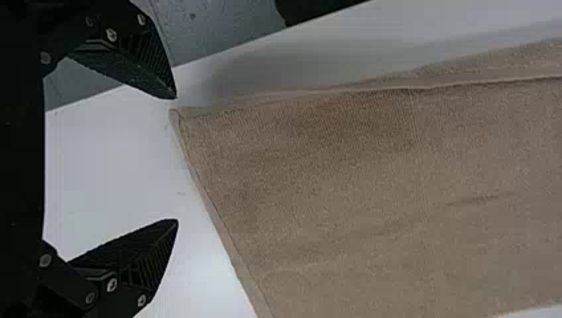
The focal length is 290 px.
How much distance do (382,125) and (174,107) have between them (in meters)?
0.166

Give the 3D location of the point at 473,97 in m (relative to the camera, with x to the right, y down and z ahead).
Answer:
(0.152, -0.049, 0.231)

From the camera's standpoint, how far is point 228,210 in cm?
26.1

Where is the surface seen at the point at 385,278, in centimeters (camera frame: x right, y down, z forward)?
(10.7, 13.0, 30.6)

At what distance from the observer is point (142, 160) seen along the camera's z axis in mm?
238

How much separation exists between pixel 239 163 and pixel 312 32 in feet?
0.385

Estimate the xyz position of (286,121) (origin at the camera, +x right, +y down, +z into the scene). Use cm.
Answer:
(0.1, -2.9, 23.0)

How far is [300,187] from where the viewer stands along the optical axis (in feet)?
0.836

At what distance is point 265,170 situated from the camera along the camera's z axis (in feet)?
0.809

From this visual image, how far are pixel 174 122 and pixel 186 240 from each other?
11.7 cm

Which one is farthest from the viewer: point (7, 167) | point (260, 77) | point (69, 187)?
point (69, 187)

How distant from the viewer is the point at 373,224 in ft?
0.905

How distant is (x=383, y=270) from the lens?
301 millimetres

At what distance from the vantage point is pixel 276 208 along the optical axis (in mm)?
263

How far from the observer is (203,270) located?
0.947 feet

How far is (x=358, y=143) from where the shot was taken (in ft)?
0.791

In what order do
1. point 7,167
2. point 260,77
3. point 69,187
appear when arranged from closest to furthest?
1. point 7,167
2. point 260,77
3. point 69,187

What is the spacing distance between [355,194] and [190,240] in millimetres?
161

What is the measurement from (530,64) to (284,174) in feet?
0.696

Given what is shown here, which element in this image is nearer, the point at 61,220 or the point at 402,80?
the point at 402,80

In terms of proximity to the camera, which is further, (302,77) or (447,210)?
(447,210)

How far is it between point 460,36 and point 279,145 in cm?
16.0

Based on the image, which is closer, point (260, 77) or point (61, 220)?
point (260, 77)
